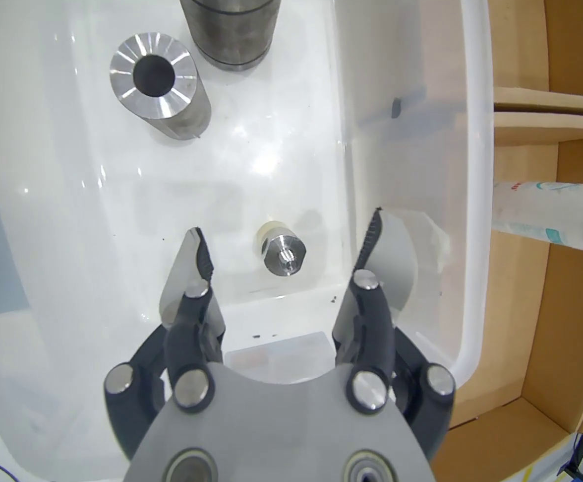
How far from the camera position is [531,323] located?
25.5 centimetres

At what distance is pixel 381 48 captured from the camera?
117 millimetres

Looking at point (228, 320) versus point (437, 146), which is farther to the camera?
point (228, 320)

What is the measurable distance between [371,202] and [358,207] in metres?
0.02

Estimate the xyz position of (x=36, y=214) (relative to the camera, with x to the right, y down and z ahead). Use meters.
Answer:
(-0.160, -0.016, 0.139)

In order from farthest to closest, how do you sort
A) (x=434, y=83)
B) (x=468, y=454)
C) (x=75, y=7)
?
1. (x=468, y=454)
2. (x=75, y=7)
3. (x=434, y=83)

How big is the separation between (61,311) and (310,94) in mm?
227

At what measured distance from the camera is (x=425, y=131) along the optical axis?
4.05 inches

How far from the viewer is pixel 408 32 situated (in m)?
0.10

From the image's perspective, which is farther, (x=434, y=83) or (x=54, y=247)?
(x=54, y=247)

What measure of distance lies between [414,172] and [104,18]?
0.20 metres

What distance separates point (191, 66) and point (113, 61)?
34mm

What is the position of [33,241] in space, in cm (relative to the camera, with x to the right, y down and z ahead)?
(-16.4, 0.1, 14.1)

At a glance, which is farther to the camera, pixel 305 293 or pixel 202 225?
pixel 305 293

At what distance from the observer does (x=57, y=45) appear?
119 millimetres

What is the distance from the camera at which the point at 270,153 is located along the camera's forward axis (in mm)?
162

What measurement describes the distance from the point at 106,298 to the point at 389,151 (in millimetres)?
208

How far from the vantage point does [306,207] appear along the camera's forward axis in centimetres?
17.6

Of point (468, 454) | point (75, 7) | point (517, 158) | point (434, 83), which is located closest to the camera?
point (434, 83)

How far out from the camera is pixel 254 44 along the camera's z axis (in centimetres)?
12.0

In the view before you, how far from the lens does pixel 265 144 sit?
0.16 m

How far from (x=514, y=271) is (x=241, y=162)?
28.5cm

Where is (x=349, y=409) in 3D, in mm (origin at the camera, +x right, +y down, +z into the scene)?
(13, 39, 56)
